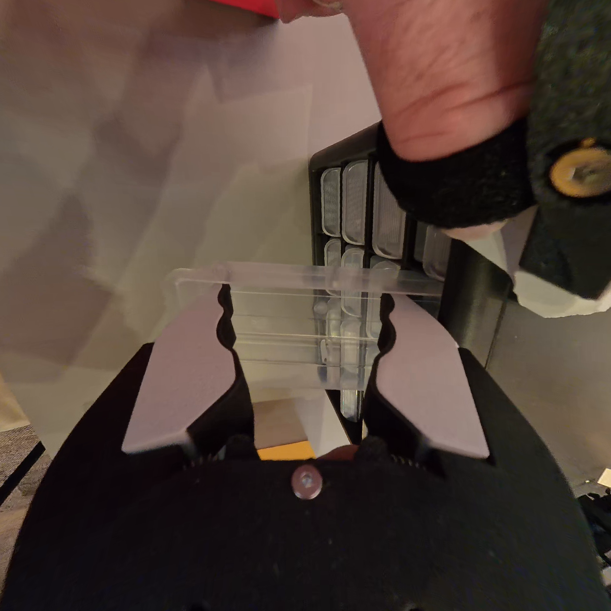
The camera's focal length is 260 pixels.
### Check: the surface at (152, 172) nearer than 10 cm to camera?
no

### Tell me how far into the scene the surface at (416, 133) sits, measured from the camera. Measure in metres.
0.045 m.

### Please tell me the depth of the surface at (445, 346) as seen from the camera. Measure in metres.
0.087 m.

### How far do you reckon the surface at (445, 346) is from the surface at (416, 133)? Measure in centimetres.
I'd say 6.7 cm.

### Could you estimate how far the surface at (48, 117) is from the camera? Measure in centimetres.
Close to 19.8 cm.

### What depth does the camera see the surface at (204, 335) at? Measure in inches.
3.5 in from the camera.

